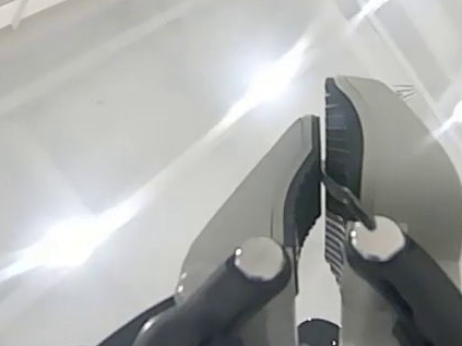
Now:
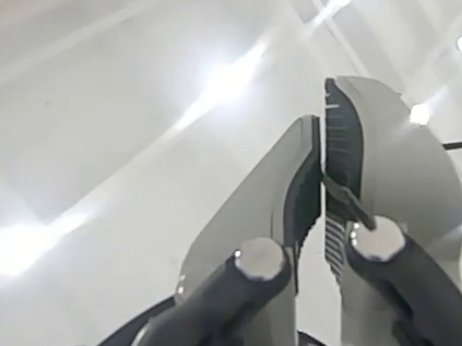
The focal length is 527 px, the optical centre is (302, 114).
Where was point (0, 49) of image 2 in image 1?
[54, 52]
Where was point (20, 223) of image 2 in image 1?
[75, 216]
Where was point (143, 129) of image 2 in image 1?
[189, 126]
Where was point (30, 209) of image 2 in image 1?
[84, 203]
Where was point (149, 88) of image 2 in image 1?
[194, 87]
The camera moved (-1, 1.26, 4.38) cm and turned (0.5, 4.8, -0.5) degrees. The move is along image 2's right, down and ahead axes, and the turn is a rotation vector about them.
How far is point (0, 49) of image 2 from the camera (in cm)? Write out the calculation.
Match in image 1: (54, 52)
Lens distortion: too large to triangulate
Depth by eye ≈ 332.7 cm
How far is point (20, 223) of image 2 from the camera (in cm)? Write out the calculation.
Match in image 1: (75, 216)
Lens distortion: too large to triangulate
Depth by eye ≈ 308.7 cm
